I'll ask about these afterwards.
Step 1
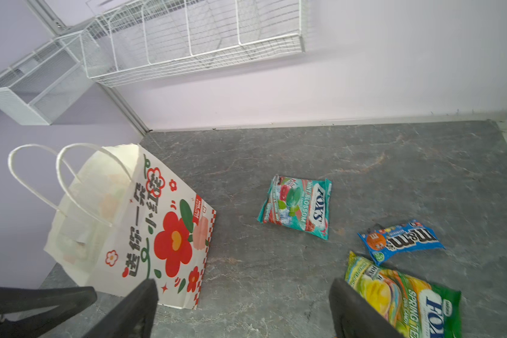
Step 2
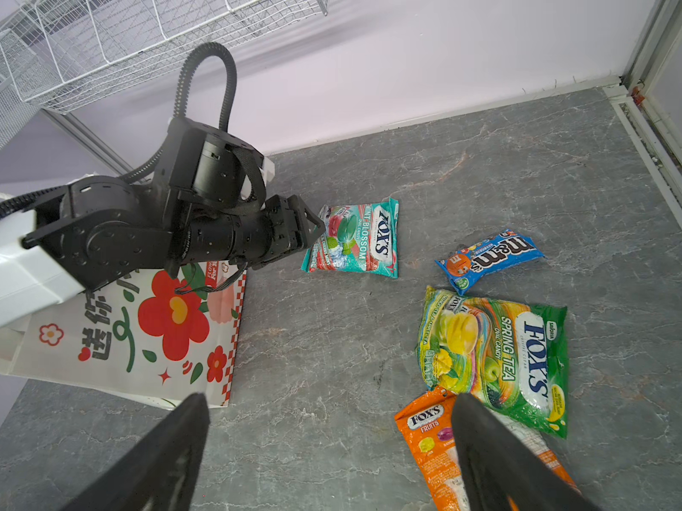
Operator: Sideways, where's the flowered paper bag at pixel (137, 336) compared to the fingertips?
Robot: 20.5 centimetres to the left.
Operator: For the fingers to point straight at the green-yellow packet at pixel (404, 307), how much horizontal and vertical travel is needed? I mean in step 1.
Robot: 24.4 centimetres to the right, 21.6 centimetres down.
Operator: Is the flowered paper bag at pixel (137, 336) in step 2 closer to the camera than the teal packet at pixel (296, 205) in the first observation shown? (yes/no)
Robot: Yes.
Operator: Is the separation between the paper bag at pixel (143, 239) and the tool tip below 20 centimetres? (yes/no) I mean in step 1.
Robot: No.
